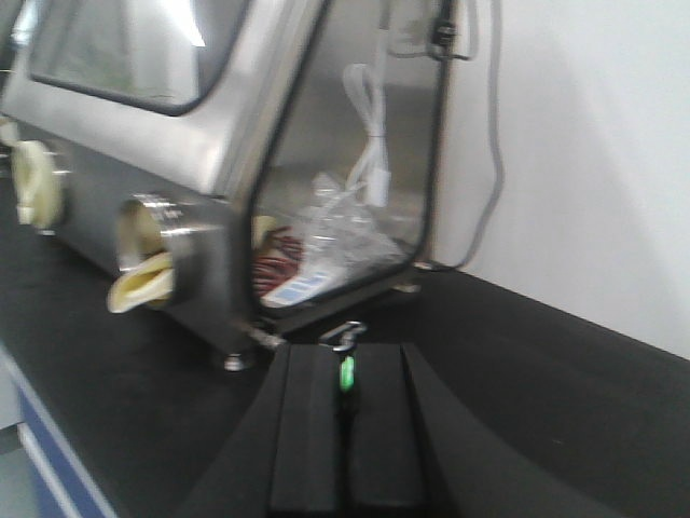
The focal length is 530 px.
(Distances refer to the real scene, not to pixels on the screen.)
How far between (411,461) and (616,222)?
0.865 meters

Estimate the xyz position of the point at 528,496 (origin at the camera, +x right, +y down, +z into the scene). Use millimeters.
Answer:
(23, 31, 66)

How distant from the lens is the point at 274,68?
58.0 centimetres

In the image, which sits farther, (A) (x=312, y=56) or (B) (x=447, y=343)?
(B) (x=447, y=343)

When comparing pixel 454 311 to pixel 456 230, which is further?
pixel 456 230

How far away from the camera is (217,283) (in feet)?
2.091

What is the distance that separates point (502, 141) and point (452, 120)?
114mm

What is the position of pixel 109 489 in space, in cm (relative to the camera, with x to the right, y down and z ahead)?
(-21.5, 22.8, 49.4)

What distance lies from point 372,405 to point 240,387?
1.905 ft

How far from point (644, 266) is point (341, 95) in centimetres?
52.8

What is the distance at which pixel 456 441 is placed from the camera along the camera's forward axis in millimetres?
80

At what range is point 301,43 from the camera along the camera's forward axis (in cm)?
59.9

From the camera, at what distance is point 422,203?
924 millimetres

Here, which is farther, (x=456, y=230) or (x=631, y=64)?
(x=456, y=230)

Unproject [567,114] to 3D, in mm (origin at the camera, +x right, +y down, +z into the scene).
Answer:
(359, -203, 860)

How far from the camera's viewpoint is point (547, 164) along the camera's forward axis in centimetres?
90.1

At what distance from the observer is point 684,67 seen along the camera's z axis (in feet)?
2.410

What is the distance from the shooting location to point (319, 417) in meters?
0.089

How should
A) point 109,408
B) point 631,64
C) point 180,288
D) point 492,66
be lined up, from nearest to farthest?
point 109,408, point 180,288, point 631,64, point 492,66

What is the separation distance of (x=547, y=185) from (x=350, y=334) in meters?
0.425

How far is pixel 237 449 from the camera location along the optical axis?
0.081m

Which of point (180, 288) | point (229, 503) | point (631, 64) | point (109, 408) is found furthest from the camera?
point (631, 64)

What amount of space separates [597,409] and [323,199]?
46.6 centimetres
